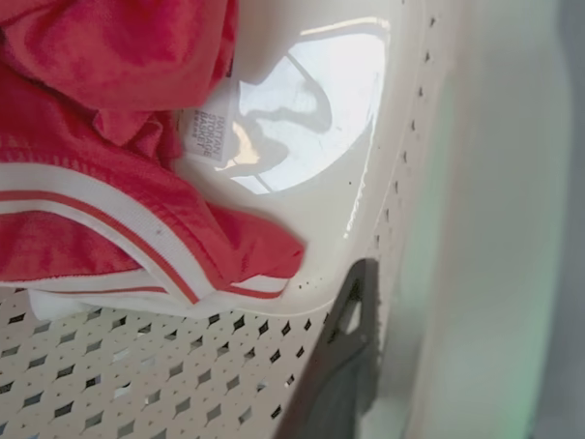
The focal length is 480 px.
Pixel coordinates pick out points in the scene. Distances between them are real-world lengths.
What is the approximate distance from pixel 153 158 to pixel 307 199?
0.07 meters

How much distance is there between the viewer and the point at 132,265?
9.07 inches

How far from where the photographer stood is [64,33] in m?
0.19

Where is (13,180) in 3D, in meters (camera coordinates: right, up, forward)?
(-0.105, 0.015, 0.207)

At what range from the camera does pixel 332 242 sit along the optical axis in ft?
0.84

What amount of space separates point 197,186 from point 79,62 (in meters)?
0.08

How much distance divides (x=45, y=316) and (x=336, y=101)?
0.17 metres

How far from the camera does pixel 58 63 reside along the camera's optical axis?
0.20 metres

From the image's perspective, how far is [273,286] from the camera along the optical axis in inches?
10.12

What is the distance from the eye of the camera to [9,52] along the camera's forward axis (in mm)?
205

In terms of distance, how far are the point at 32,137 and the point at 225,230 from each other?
0.08 meters

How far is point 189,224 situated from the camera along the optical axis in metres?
0.23

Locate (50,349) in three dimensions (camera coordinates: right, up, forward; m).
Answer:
(-0.110, -0.060, 0.242)

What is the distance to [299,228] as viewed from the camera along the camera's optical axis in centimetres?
25.9

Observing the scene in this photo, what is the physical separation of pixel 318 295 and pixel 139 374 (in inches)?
3.61

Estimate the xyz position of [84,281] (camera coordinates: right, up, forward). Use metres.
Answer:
(-0.090, -0.028, 0.231)

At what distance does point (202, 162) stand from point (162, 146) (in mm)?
21

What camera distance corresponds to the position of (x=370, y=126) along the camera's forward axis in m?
0.24
